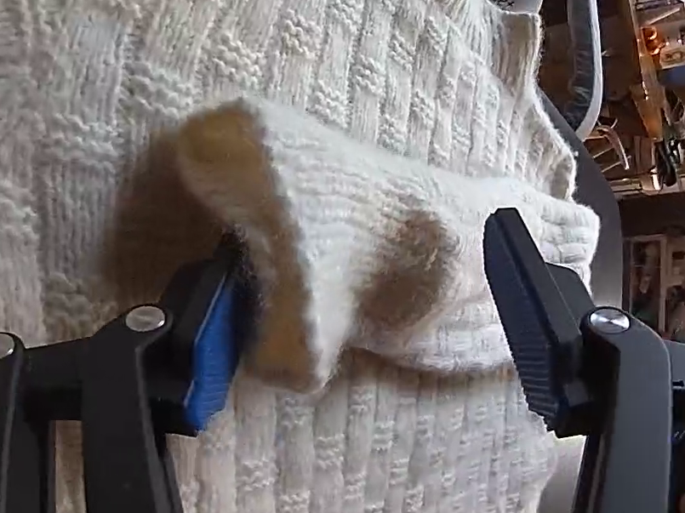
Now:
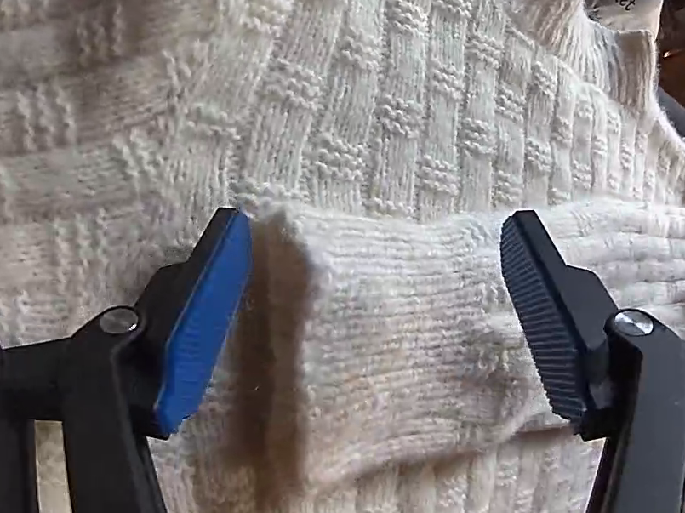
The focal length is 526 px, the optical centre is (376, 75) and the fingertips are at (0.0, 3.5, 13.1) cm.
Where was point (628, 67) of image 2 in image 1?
[511, 46]
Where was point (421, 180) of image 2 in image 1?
[313, 104]
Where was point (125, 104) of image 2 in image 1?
out of view
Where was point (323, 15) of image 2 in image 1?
out of view
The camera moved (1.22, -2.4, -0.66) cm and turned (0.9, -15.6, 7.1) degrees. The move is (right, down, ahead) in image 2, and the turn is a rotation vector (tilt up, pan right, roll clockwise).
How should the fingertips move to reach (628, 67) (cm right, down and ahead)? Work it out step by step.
In image 1: (511, 46)
Lens distortion: too large to triangulate
Depth by eye ≈ 29.5 cm
Right of the camera ≈ 15.4 cm
Down from the camera ≈ -0.5 cm
From the fingertips = (right, down, depth) - fingertips = (15.4, -0.5, 29.5) - (0.0, 3.5, 13.1) = (15.4, -4.0, 16.4) cm
Between the fingers? no
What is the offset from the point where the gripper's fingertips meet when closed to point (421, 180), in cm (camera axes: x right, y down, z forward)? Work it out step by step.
In image 1: (313, 104)
Lens distortion: small
Corrected for the turn = (313, 104) rotated by (-0.9, 15.6, -7.1) degrees = (461, 111)
Disparity in y = 111 - 180 = -69 px
Pixels from centre = 111 - 75 = 36 px
Depth = (focal length · move down - pixels from centre · move ahead) / disparity = (526 · (-2.4) - 36 · (-0.66)) / (-69) = (-1262.4 - (-23.76)) / (-69) = -1238.64 / (-69) = 18.0 cm
Right of the camera = (x - centre x) · depth / focal length = (421 - 376) · 18.0 / 526 = 1.5 cm
Down from the camera = (y - centre y) · depth / focal length = (180 - 75) · 18.0 / 526 = 3.6 cm
From the fingertips = (right, down, depth) - fingertips = (1.5, 3.6, 18.0) - (0.0, 3.5, 13.1) = (1.5, 0.1, 4.9) cm
Between the fingers? no
